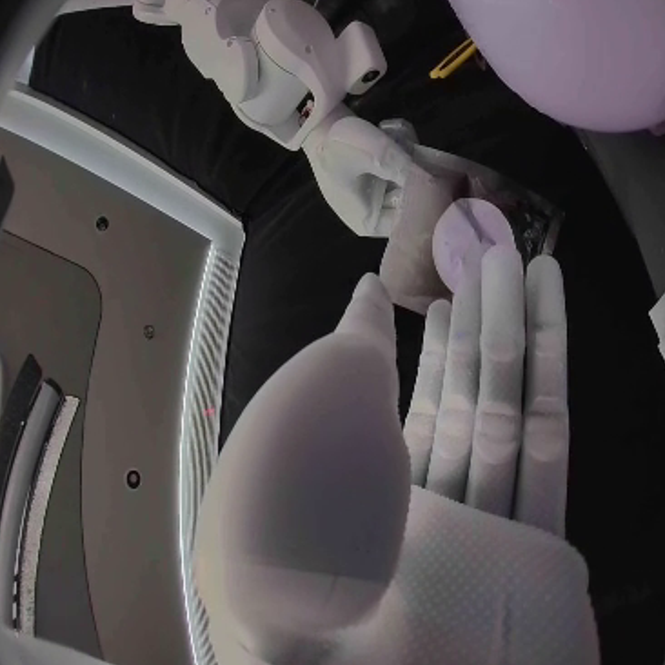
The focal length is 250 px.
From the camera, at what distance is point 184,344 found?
121.4cm

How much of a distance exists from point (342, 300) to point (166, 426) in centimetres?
96.4

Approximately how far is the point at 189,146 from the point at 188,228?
0.38m

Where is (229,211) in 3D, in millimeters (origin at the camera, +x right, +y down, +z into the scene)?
(-719, -673, 1594)

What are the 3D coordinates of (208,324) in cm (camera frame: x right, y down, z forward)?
(-72.8, -5.2, 136.4)

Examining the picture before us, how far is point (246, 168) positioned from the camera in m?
1.34

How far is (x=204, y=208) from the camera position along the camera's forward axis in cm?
144.0

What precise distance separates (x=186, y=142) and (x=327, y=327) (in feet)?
4.10

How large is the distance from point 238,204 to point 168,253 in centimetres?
56.4

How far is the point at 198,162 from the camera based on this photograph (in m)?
1.28

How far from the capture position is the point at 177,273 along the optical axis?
49.30 inches

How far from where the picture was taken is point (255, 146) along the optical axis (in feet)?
4.00

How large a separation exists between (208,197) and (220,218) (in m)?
0.15

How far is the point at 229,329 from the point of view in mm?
1459

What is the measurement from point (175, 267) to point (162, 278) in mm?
98

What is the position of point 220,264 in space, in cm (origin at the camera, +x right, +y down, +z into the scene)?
(-71.5, -35.5, 149.6)

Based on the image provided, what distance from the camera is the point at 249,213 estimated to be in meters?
1.65

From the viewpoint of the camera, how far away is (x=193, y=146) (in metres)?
1.19
